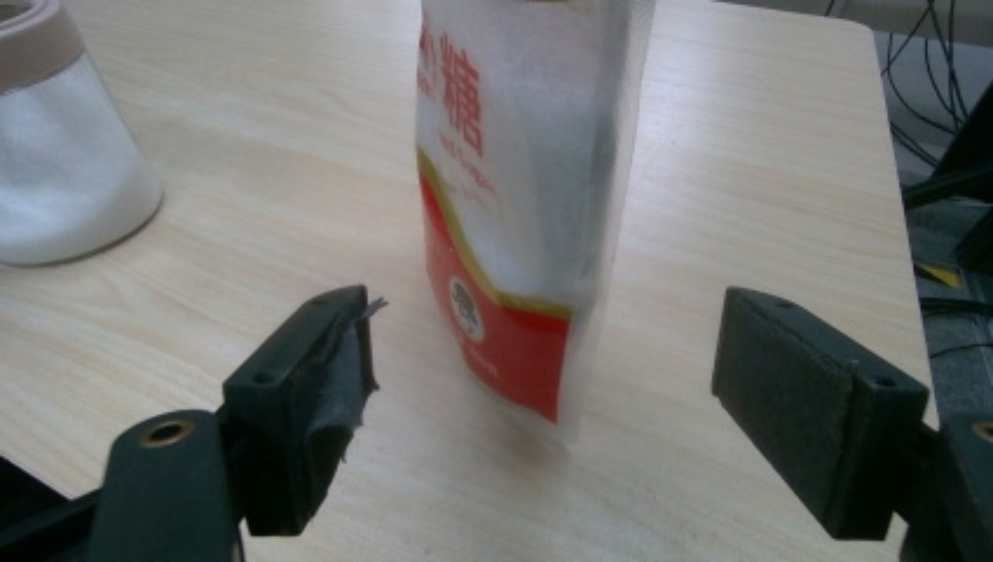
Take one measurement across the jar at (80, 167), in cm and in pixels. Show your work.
Physical size ≈ 9.2 cm
Edges: (80, 36), (80, 256)
Size in the image = 256 − 36 = 220 px
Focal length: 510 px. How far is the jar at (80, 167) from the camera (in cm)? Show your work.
Depth = focal length × physical size / size in the image = 510 × 9.2 / 220 = 21.3 cm
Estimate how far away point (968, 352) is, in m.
0.87
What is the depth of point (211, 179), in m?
0.28
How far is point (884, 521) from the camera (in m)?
0.07
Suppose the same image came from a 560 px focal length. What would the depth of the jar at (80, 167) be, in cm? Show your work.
Depth = focal length × physical size / size in the image = 560 × 9.2 / 220 = 23.4 cm
